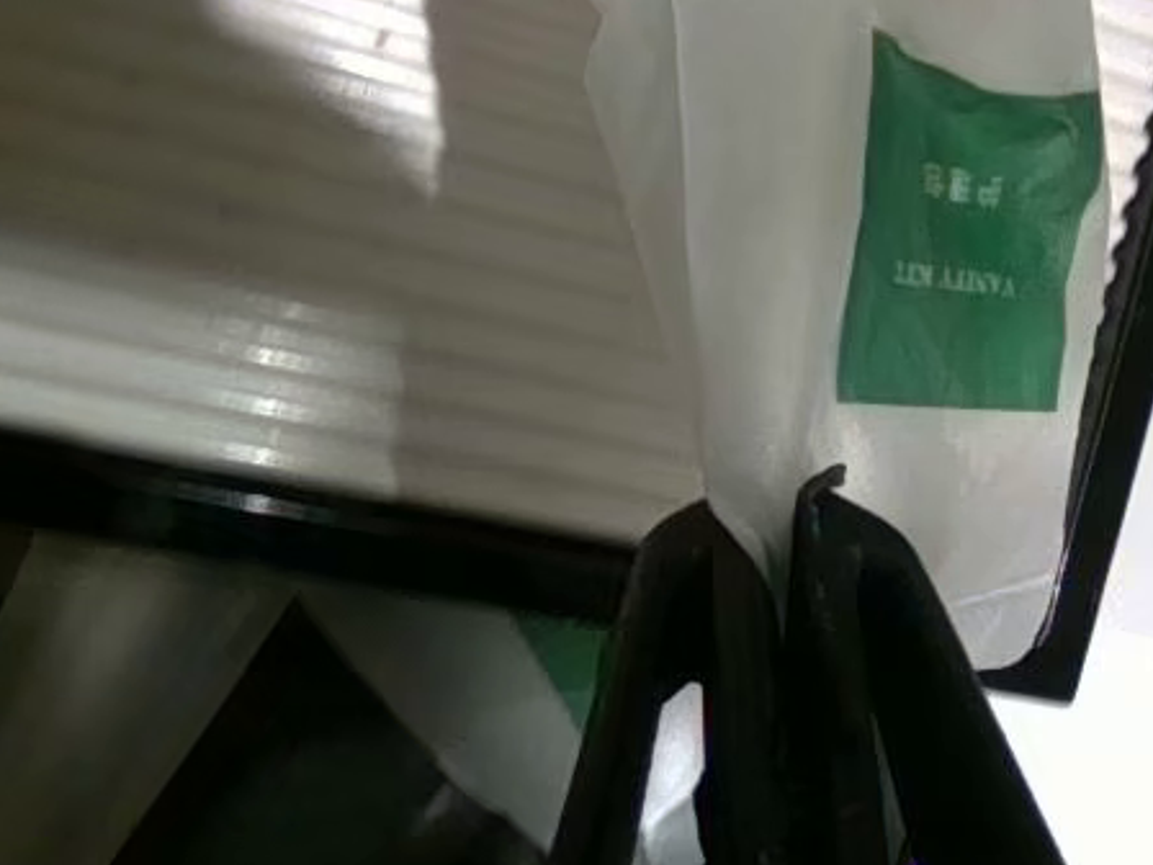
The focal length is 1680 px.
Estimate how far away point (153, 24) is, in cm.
16.9
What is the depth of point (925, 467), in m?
0.14
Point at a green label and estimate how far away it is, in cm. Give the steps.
Pixel: (979, 181)
Opposite edges: (953, 407), (989, 90)
Apparent size = sqrt((989 - 953)^2 + (407 - 90)^2) = 319 px
Actual size ≈ 2.6 cm
Distance from the camera = focal length * actual size / apparent size = 1680 * 2.6 / 319 = 13.7 cm
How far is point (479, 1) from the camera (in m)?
0.18
